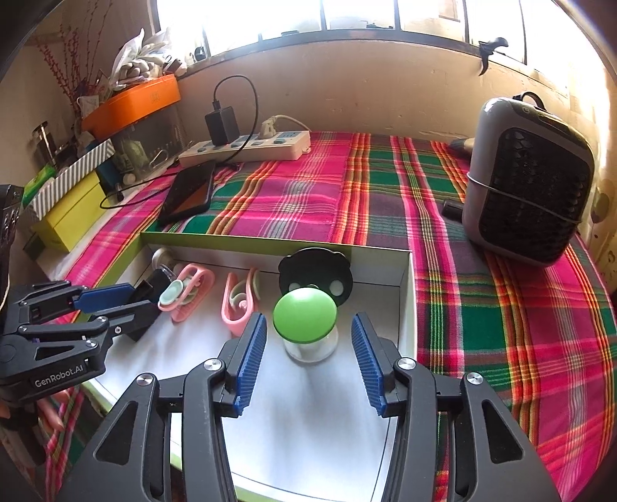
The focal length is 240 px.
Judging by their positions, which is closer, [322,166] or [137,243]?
[137,243]

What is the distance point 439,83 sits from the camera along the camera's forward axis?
29.8 cm

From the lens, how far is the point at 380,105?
0.38 metres

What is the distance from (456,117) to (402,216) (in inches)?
12.86

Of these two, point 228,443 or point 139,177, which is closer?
point 228,443

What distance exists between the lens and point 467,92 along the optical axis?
28.4 centimetres

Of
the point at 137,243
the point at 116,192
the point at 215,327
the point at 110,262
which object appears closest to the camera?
the point at 215,327

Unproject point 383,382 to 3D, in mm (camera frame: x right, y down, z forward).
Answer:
(26, 42, 70)

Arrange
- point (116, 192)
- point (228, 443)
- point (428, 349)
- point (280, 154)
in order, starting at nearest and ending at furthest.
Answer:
point (228, 443) < point (428, 349) < point (280, 154) < point (116, 192)

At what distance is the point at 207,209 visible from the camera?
265mm

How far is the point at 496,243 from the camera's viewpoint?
0.494 feet

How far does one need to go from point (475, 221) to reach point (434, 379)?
0.491ft

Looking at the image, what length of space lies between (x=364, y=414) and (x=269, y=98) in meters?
0.54

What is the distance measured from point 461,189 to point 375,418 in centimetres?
27.2

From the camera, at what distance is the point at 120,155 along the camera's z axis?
390mm

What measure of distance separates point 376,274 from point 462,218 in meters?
0.11

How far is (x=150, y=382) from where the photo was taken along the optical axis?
6.0cm

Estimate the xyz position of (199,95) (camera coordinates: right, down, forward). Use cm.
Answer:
(-25.8, -39.5, 42.9)

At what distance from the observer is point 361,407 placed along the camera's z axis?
10.7 centimetres

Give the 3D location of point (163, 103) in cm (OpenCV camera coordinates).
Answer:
(-32.1, -34.8, 37.4)

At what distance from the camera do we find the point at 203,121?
47.6 cm

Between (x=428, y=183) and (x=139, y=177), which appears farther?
(x=139, y=177)

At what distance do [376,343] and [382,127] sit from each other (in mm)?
449
